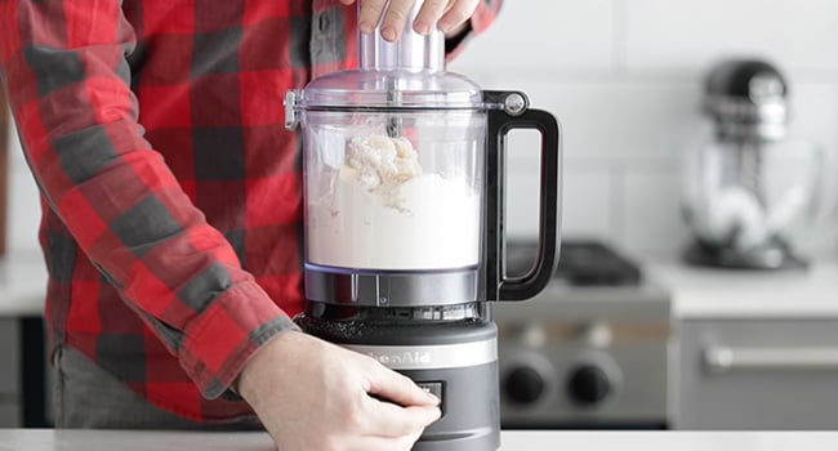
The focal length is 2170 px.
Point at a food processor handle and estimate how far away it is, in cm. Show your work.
Location: (496, 195)
Endpoints: (520, 94), (520, 298)
Size in the image = 298 − 94 = 204 px
Real size ≈ 20.1 cm
Distance from the camera = focal length × real size ÷ size in the image = 2170 × 20.1 ÷ 204 = 213.8 cm
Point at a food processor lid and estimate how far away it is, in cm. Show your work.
Location: (391, 90)
Endpoints: (299, 93), (481, 90)
Size in the image = √((481 − 299)² + (93 − 90)²) = 182 px
Real size ≈ 17.9 cm
Distance from the camera = focal length × real size ÷ size in the image = 2170 × 17.9 ÷ 182 = 213.4 cm
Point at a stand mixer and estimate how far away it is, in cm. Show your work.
Location: (753, 175)
Endpoints: (748, 59), (756, 268)
Size in the image = √((756 − 748)² + (268 − 59)²) = 209 px
Real size ≈ 34.8 cm
Distance from the camera = focal length × real size ÷ size in the image = 2170 × 34.8 ÷ 209 = 361.3 cm
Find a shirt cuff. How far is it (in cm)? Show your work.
Location: (230, 336)
Endpoints: (192, 379), (267, 295)
Size in the image = √((267 − 192)² + (379 − 295)²) = 113 px
Real size ≈ 10.5 cm
Distance from the camera = focal length × real size ÷ size in the image = 2170 × 10.5 ÷ 113 = 201.6 cm
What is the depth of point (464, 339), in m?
2.102
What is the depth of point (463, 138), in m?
2.138
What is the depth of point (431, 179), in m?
2.101
